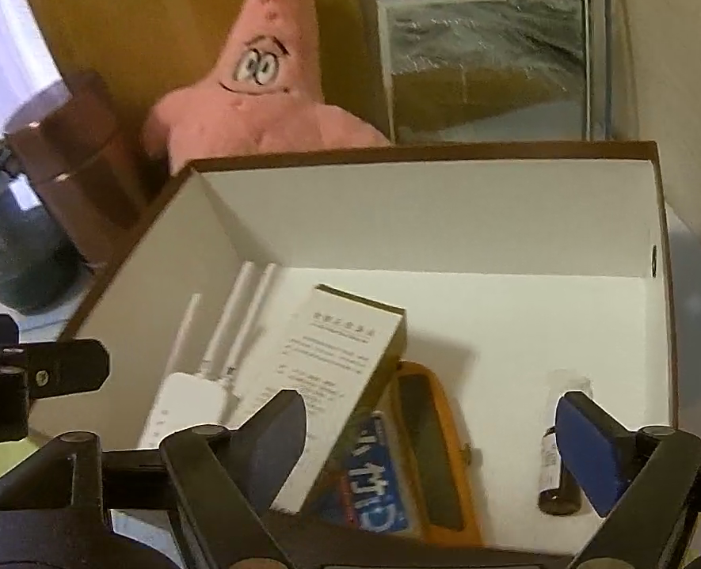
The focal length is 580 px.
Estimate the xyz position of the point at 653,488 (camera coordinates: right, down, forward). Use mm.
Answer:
(42, 29, 72)

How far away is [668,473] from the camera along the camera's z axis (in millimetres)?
75

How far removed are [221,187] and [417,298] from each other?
0.175 m

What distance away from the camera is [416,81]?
0.501 meters

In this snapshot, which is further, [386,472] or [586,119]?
[586,119]

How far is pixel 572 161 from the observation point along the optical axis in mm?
333

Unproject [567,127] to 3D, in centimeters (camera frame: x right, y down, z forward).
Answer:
(17.8, -13.1, 45.5)

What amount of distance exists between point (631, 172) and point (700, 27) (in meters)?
0.116

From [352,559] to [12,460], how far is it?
1.210 ft

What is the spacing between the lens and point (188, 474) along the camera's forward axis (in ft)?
0.272

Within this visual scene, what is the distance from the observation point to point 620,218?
35.2 cm

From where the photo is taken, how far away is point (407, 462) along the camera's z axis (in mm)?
322

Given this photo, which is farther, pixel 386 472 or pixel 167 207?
pixel 167 207

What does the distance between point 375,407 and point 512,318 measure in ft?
0.393

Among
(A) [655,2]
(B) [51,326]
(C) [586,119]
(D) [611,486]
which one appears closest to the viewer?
(D) [611,486]

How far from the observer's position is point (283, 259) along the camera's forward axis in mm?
497

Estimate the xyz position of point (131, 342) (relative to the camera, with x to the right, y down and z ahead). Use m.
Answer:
(-0.153, 0.041, 0.393)

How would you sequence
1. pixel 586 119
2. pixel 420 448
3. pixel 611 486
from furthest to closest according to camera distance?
pixel 586 119, pixel 420 448, pixel 611 486

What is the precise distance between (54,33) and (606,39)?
19.61 inches

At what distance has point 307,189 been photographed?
16.73 inches

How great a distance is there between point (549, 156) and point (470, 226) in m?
0.082

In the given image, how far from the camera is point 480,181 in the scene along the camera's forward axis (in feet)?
1.210

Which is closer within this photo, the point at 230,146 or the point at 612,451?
the point at 612,451
